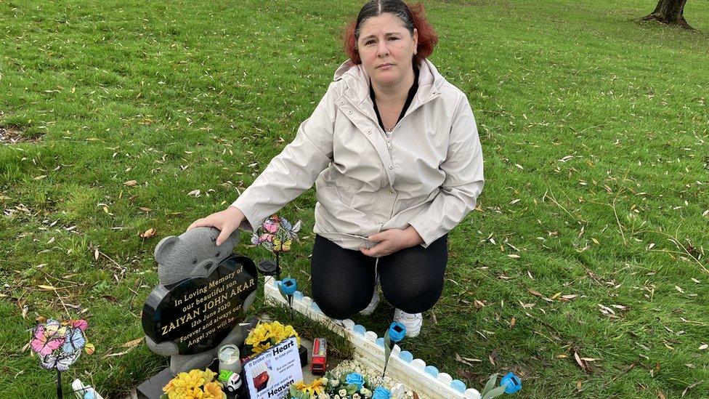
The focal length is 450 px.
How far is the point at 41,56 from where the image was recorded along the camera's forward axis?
699 cm

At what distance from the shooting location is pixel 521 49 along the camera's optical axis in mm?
11188

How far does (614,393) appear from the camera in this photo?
9.63ft

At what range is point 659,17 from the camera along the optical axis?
17609 millimetres

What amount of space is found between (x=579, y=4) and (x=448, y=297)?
22.3 meters

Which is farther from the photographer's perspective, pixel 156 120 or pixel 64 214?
pixel 156 120

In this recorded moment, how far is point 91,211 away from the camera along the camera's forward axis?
13.3 feet

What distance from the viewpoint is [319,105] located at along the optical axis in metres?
2.75

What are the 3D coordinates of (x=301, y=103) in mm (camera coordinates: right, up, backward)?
(-789, 1417, -6711)

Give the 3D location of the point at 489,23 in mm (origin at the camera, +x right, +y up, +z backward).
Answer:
(4230, 5518, -14258)

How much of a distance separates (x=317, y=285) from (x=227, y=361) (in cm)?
75

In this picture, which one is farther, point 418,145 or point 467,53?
point 467,53

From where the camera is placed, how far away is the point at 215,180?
473 cm

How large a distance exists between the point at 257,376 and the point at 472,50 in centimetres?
990

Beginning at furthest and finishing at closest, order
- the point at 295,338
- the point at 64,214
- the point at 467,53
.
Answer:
the point at 467,53 > the point at 64,214 > the point at 295,338

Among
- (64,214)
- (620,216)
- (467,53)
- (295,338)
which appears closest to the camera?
(295,338)

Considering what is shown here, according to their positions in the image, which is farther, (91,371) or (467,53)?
(467,53)

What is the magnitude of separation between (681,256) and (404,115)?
3276mm

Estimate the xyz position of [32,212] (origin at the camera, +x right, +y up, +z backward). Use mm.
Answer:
(-2836, -115, -3998)

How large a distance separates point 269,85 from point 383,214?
196 inches

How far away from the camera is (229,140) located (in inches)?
219

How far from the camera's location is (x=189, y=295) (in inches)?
89.2

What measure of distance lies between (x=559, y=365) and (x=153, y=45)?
320 inches
